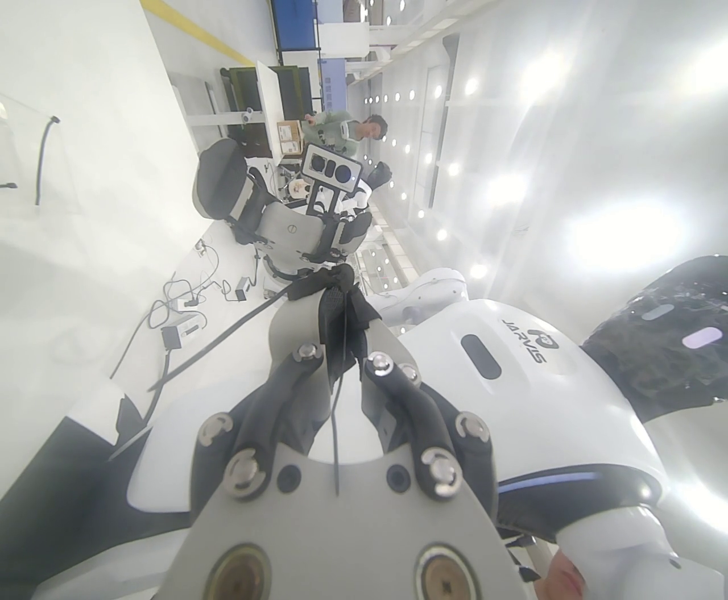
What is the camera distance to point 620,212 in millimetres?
2833

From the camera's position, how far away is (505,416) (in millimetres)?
272

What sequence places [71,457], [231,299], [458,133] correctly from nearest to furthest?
[71,457] → [231,299] → [458,133]

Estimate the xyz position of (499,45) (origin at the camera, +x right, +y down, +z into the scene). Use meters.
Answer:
(2.206, -3.725, 3.745)

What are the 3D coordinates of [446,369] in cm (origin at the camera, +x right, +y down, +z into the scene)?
(12.8, 9.4, 33.5)

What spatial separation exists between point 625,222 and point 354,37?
18.660ft

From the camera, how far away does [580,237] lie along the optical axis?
125.71 inches

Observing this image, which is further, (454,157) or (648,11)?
(454,157)

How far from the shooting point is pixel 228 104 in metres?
2.524

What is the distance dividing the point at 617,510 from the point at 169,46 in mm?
2735

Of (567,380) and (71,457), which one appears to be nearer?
(567,380)

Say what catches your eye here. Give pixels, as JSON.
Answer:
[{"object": "black zip tie", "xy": [335, 432]}]

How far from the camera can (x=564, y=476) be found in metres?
0.243

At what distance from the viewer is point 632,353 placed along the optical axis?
14.25 inches

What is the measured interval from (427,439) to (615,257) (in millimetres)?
4211

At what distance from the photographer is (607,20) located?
2.716 meters

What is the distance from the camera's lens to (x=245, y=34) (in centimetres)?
322.3

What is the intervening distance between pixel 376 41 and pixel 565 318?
6274 mm
